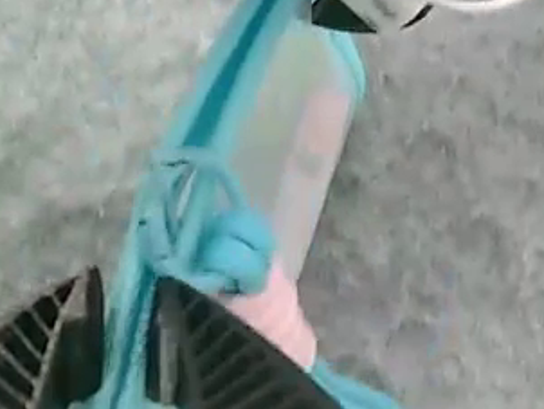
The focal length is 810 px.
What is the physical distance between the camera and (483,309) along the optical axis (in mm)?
285

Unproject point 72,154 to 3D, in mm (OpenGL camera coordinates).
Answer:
(-63, 16, -251)

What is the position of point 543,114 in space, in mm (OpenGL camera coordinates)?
(106, 36, -331)

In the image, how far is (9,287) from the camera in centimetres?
22.8

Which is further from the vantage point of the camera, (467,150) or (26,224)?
(467,150)

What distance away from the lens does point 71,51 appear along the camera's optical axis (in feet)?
0.871

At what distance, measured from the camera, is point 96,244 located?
0.796 ft

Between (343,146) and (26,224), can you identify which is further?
(343,146)

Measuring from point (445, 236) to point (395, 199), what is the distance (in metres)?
0.022

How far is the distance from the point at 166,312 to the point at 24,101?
5.94 inches

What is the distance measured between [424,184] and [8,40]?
0.501ft

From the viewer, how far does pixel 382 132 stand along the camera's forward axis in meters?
0.299

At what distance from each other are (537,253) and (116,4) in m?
0.174

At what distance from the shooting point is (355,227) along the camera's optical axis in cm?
27.9

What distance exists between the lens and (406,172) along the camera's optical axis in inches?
11.64

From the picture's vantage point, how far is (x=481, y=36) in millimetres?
337

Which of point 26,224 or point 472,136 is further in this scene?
point 472,136
